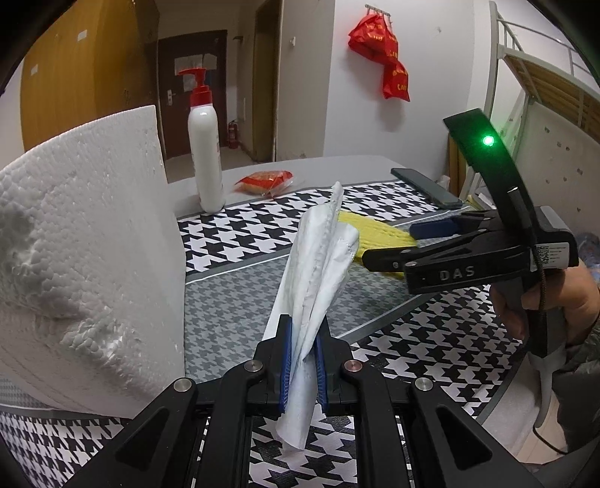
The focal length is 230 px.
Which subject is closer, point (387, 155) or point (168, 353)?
point (168, 353)

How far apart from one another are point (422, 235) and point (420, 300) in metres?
0.073

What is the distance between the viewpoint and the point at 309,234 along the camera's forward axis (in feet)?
0.439

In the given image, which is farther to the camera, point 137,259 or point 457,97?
point 457,97

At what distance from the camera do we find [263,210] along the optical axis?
0.304 meters

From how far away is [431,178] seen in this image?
6.057 feet

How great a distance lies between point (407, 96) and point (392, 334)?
1.597 m

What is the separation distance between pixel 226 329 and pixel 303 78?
5.341 feet

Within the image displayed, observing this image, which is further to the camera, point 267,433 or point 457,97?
point 457,97

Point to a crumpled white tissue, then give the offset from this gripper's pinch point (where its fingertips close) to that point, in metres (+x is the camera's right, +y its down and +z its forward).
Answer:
(319, 285), offset (0.009, -0.023, -0.017)

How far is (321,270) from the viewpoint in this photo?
0.385 feet

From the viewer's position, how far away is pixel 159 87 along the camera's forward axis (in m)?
2.146

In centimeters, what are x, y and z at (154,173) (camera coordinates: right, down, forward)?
(-10.8, -6.4, 13.6)

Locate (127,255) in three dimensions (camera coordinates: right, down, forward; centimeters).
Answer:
(-8.4, -0.3, 8.9)

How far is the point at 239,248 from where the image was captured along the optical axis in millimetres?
244

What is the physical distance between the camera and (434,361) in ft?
0.496

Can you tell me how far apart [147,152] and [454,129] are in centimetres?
19.7

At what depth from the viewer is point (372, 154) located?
1.424 metres

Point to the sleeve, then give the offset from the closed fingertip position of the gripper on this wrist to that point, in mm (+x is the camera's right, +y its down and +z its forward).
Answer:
[375,229], offset (82, -70, 116)

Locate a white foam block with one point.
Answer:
(83, 255)
